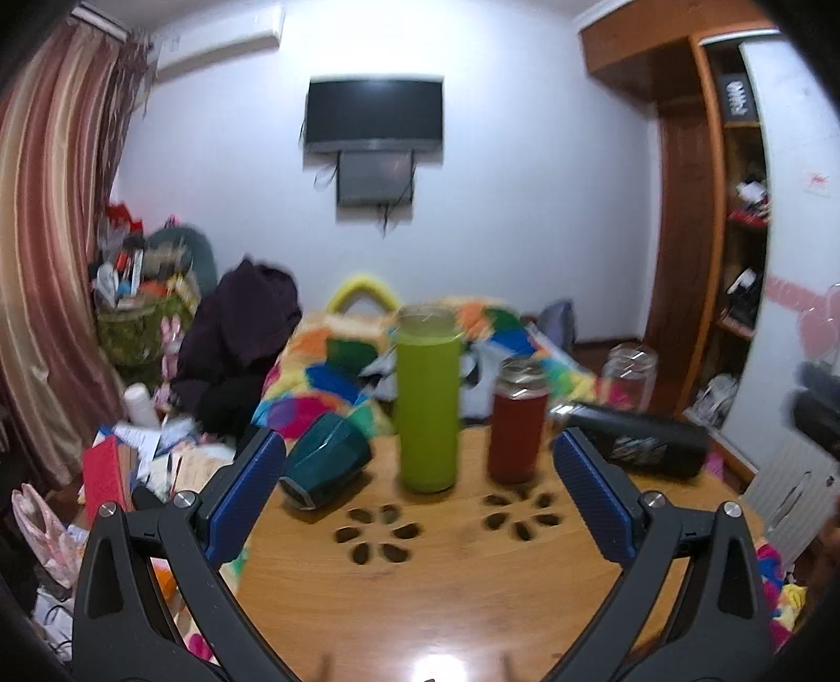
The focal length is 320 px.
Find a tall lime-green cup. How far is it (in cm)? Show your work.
Position in the image: (427, 334)
Edge pixels: (397, 399), (458, 399)
Size in pixels = 458 - 397 = 61 px
True size ≈ 5.4 cm
Depth = focal length × true size / size in pixels = 320 × 5.4 / 61 = 28.3 cm
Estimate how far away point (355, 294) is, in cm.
178.0
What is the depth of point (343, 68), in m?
1.296
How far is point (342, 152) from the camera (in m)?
1.443
